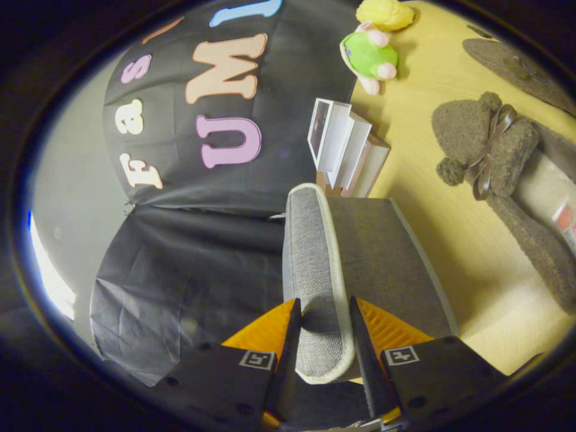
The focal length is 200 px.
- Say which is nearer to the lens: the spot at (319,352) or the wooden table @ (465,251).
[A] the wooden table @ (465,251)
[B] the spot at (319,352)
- [B]
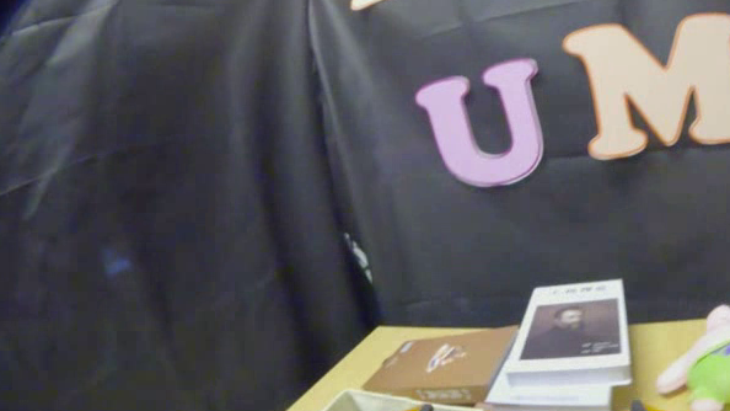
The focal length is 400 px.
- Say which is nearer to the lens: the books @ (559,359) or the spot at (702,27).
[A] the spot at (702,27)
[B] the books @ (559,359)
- [B]
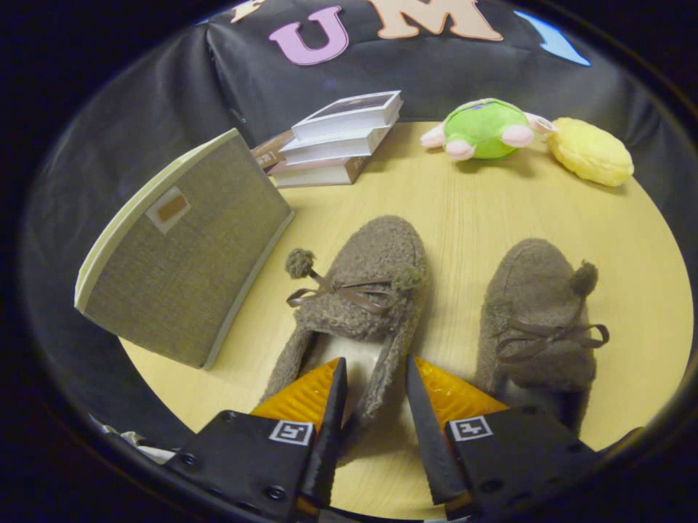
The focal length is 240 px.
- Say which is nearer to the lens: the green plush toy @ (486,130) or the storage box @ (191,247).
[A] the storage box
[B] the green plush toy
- [A]
